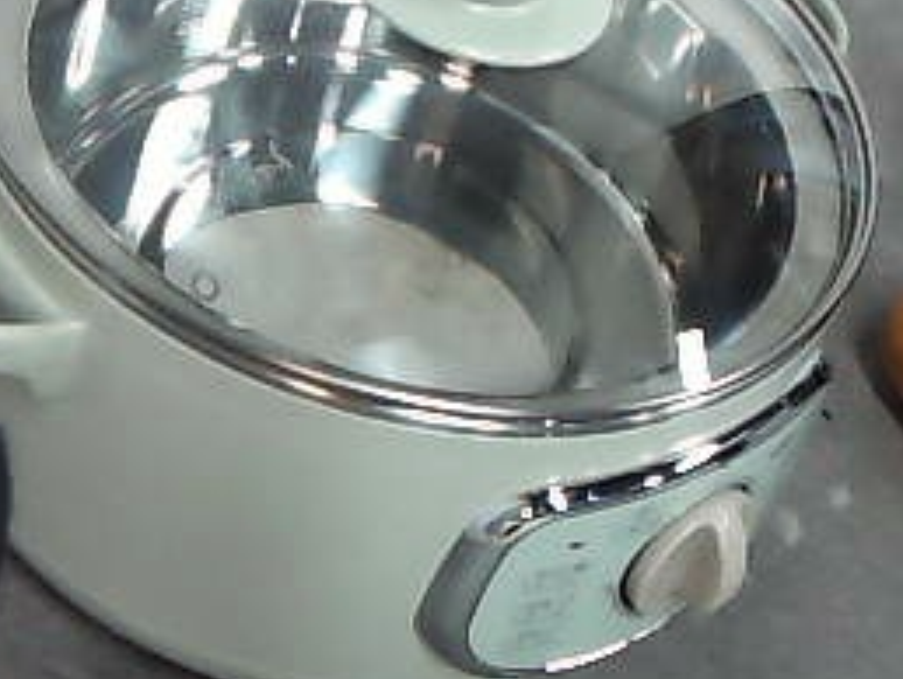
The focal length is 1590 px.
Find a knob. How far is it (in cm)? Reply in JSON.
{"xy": [694, 561], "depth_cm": 37.9}
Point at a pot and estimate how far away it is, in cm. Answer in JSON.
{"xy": [397, 190], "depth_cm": 53.9}
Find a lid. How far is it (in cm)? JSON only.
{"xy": [484, 194], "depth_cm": 53.1}
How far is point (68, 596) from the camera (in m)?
0.43
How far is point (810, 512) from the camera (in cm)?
51.9
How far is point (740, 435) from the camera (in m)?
0.37
